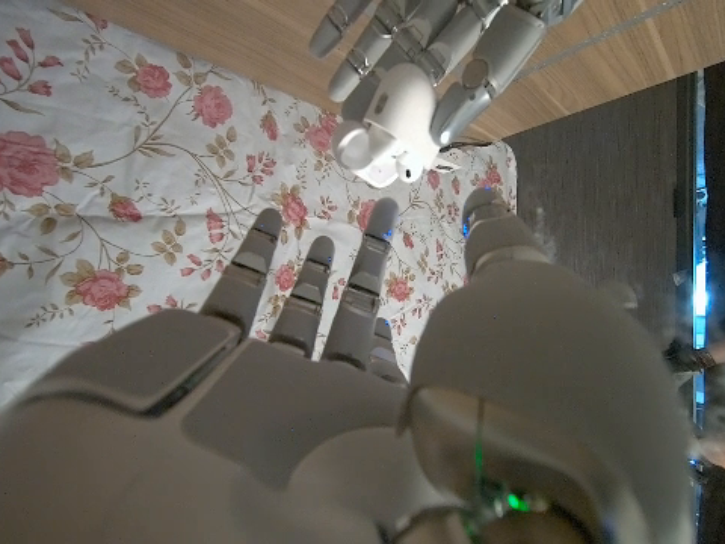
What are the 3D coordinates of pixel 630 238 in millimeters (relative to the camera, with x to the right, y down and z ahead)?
(1224, -141, 1497)

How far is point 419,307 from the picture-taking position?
2.902 ft

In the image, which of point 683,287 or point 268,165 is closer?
point 268,165

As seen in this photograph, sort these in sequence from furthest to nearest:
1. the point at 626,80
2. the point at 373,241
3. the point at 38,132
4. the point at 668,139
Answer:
the point at 668,139, the point at 626,80, the point at 38,132, the point at 373,241

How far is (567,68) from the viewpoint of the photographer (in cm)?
56.6

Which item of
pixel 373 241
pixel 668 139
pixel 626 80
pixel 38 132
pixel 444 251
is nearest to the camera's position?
pixel 373 241

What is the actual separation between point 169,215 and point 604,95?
2.668 feet

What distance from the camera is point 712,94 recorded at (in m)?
1.233

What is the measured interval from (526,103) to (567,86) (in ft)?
0.250

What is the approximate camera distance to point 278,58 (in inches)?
22.75

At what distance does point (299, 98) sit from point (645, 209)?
5.146 feet

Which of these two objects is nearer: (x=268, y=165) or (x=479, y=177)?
(x=268, y=165)

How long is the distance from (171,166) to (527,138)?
1.348 m

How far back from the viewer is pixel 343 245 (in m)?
0.757

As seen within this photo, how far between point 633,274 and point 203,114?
179.1cm

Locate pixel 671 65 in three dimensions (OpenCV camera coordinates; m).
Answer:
(0.505, -0.310, 0.543)

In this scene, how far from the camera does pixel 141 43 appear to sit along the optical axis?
542 mm

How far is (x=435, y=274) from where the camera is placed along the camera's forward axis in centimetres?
92.7

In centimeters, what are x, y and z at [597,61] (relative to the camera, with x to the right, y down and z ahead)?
(38.2, -31.5, 54.3)

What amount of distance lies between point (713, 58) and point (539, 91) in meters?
0.244

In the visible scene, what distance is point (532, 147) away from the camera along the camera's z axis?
1.410 meters

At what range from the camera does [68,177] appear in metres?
0.497

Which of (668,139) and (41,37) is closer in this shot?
(41,37)
